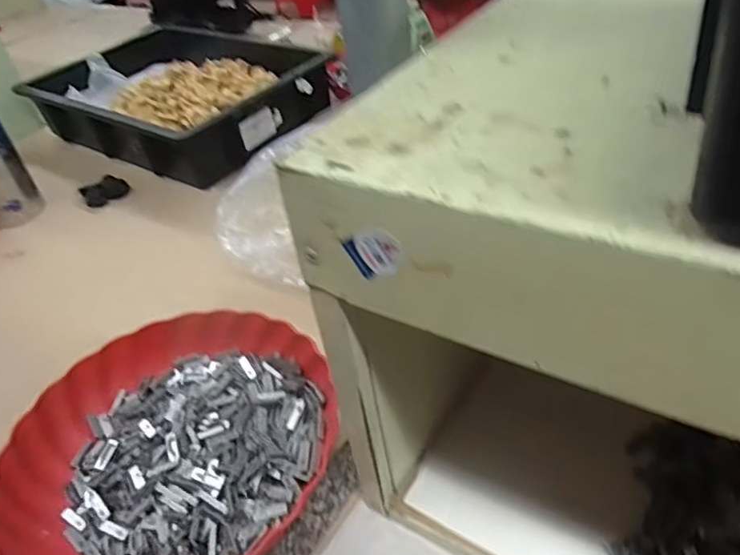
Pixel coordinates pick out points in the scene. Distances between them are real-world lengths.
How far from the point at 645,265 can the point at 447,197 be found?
6.8 cm

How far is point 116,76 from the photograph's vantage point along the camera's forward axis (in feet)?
3.452

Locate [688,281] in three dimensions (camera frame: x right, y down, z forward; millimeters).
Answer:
(93, 1, 163)

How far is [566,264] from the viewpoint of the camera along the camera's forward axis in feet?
0.602

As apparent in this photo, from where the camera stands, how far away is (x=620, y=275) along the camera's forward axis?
17.5 centimetres

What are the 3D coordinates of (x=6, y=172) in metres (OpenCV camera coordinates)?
(-0.472, -0.137, 0.760)

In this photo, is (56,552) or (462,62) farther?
(56,552)

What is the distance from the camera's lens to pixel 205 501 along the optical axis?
402 millimetres

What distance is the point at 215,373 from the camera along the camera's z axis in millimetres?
515

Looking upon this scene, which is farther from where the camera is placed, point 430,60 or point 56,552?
point 56,552

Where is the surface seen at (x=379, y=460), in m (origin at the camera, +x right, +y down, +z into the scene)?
(0.006, 0.115, 0.364)

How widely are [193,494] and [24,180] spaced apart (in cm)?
58.8

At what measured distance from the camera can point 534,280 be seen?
0.195 meters

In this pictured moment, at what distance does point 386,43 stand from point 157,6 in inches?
43.79

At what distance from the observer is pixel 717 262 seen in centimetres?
15.8

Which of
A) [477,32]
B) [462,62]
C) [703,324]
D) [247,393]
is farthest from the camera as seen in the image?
[247,393]

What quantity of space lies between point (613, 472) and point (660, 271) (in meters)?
0.283

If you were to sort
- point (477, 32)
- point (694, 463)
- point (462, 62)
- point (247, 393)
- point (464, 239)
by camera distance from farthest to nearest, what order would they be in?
point (247, 393)
point (694, 463)
point (477, 32)
point (462, 62)
point (464, 239)

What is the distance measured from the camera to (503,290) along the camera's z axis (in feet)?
0.674

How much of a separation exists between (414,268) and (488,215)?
44mm

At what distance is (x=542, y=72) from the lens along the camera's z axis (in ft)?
0.886

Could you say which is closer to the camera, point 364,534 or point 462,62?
point 462,62

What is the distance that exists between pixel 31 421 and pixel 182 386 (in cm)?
11.4
